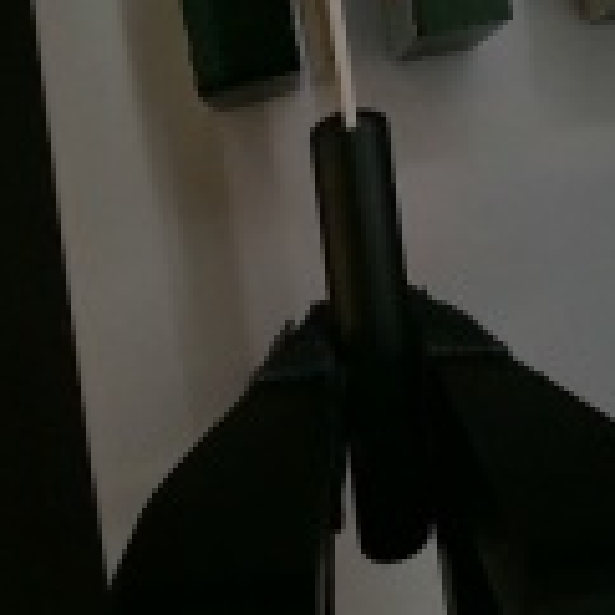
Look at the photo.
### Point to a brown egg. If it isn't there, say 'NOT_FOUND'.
NOT_FOUND

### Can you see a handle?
Yes.

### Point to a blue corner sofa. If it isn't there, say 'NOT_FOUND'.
NOT_FOUND

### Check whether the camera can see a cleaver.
No.

